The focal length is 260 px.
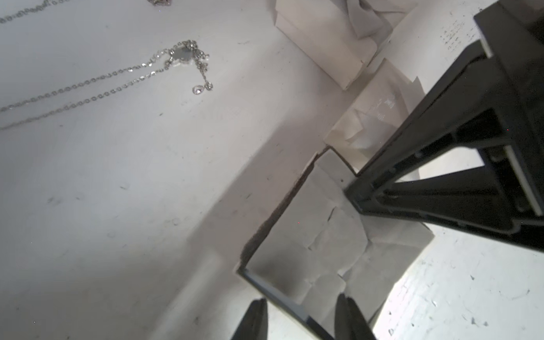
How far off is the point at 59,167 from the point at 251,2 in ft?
0.524

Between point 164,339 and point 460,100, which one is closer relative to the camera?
point 460,100

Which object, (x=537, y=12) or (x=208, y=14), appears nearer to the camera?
(x=537, y=12)

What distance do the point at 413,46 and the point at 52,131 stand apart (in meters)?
0.260

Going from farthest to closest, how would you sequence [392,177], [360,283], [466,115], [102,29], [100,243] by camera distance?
[102,29], [100,243], [360,283], [392,177], [466,115]

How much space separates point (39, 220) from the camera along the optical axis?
149mm

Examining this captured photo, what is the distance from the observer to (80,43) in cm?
17.5

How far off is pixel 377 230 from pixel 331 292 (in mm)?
36

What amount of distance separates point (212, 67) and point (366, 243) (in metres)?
0.143

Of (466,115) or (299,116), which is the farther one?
(299,116)

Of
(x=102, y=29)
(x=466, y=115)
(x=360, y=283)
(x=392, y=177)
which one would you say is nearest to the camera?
(x=466, y=115)

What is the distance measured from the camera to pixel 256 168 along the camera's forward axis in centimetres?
16.9

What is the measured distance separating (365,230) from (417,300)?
2.97 inches

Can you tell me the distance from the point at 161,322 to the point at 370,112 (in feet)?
0.530

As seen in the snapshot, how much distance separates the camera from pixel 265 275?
0.120m

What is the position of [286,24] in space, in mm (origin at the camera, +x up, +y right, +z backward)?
(98, 11, -186)

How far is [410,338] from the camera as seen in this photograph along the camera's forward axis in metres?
0.155

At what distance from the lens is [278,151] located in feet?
0.568

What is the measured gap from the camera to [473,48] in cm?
8.8

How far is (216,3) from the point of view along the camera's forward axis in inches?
7.66

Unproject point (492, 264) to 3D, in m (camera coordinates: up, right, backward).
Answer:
(-0.063, 0.158, -0.173)

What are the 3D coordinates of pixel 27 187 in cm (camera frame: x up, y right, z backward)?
(-0.8, -12.6, -15.2)

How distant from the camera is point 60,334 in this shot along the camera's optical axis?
0.139 m
